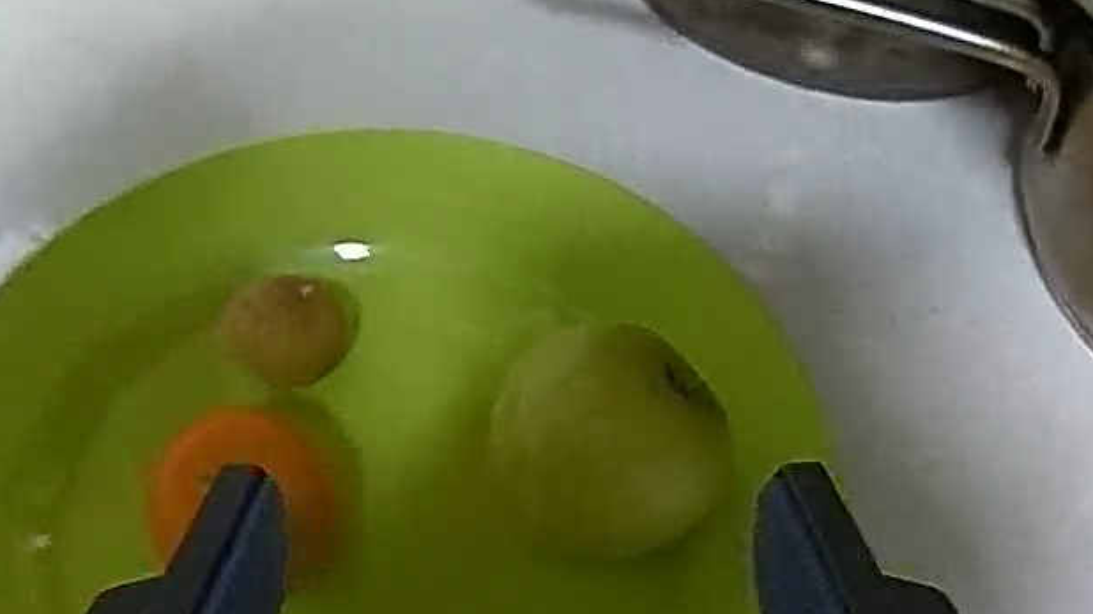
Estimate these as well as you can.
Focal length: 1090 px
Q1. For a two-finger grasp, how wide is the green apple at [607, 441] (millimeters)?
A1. 49

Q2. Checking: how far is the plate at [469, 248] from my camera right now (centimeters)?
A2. 28.5

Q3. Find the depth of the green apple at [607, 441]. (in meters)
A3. 0.207

